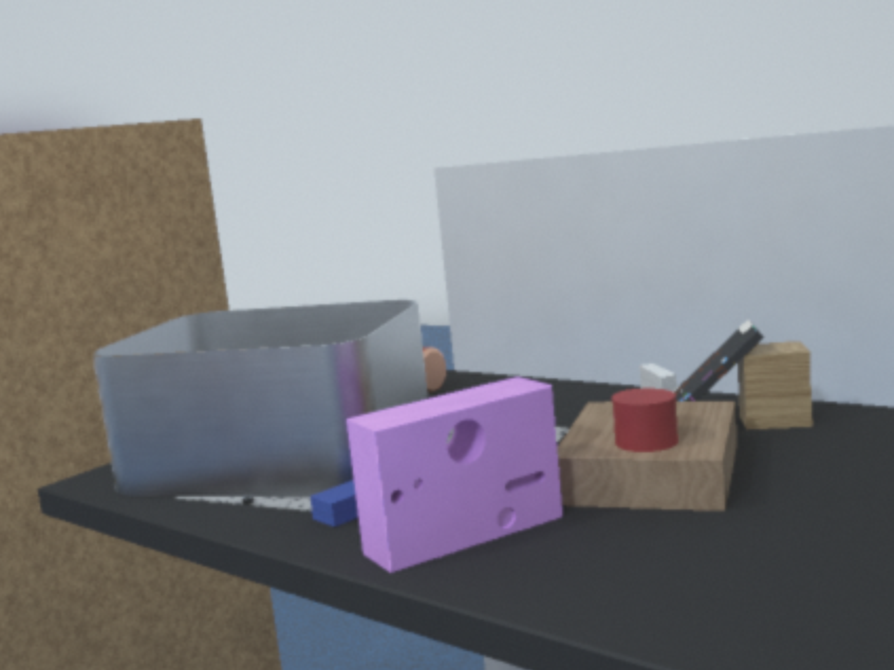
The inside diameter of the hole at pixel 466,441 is 3 cm.
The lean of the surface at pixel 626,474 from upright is 0 deg.
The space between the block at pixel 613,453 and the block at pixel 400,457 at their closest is 1 cm.
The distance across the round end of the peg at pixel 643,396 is 5 cm.
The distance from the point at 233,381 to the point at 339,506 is 15 cm.
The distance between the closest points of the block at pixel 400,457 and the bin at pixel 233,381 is 11 cm.
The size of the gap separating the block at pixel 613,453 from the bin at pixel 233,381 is 15 cm.
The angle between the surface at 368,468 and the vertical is 1 deg.
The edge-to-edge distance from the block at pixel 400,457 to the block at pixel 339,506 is 6 cm.
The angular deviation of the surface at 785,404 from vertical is 0 deg.
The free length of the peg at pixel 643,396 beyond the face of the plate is 4 cm.
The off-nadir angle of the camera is 79 deg.
